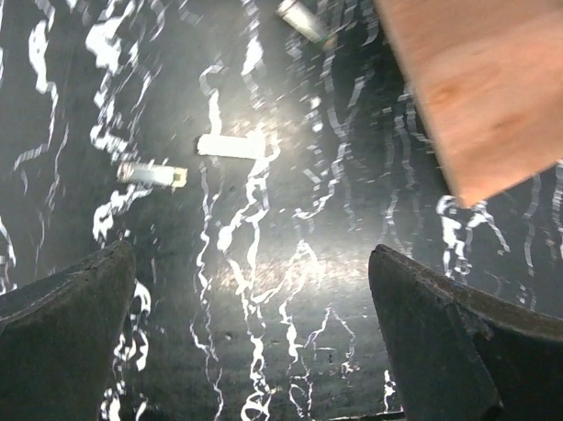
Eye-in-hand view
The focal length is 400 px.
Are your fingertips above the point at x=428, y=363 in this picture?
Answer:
Yes
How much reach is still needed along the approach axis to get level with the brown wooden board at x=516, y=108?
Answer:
About 22.7 centimeters
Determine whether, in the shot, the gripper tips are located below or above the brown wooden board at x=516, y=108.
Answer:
Below
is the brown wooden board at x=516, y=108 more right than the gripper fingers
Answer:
Yes
